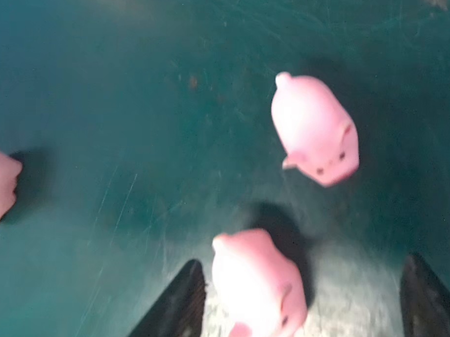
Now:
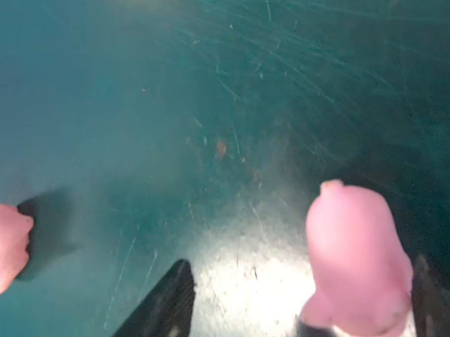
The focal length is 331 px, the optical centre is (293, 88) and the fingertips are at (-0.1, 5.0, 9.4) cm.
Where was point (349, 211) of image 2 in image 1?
[301, 91]
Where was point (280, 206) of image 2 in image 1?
[238, 117]
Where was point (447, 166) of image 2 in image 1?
[358, 71]
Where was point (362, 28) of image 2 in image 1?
out of view
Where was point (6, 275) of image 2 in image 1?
out of view
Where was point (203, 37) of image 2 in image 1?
[179, 0]
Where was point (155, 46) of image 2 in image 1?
[139, 10]
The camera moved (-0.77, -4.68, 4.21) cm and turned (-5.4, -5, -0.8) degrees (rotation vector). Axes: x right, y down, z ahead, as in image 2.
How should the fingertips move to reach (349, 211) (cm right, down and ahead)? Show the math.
In image 1: (301, 91)
Lens distortion: small
Corrected for the turn = (301, 91) rotated by (5.4, 5, 0.8) degrees = (330, 60)
Disparity in y = 60 - 211 = -151 px
Pixels from centre = 60 - 88 = -28 px
Depth = (focal length * move down - pixels from centre * move ahead) / disparity = (331 * (-4.68) - (-28) * 4.21) / (-151) = (-1549.08 - (-117.88)) / (-151) = -1431.2 / (-151) = 9.5 cm
Right of the camera ≈ 1.6 cm
Down from the camera ≈ 3.3 cm
Offset = (right, down, depth) - fingertips = (1.6, 3.3, 9.5) - (-0.1, 5.0, 9.4) = (1.7, -1.7, 0.1) cm
Between the fingers? maybe
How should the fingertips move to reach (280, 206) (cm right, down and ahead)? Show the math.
In image 1: (238, 117)
Lens distortion: small
Corrected for the turn = (238, 117) rotated by (5.4, 5, 0.8) degrees = (267, 85)
Disparity in y = 85 - 206 = -121 px
Pixels from centre = 85 - 88 = -3 px
Depth = (focal length * move down - pixels from centre * move ahead) / disparity = (331 * (-4.68) - (-3) * 4.21) / (-121) = (-1549.08 - (-12.63)) / (-121) = -1536.45 / (-121) = 12.7 cm
Right of the camera ≈ -0.5 cm
Down from the camera ≈ 4.2 cm
Offset = (right, down, depth) - fingertips = (-0.5, 4.2, 12.7) - (-0.1, 5.0, 9.4) = (-0.4, -0.8, 3.3) cm
Between the fingers? no
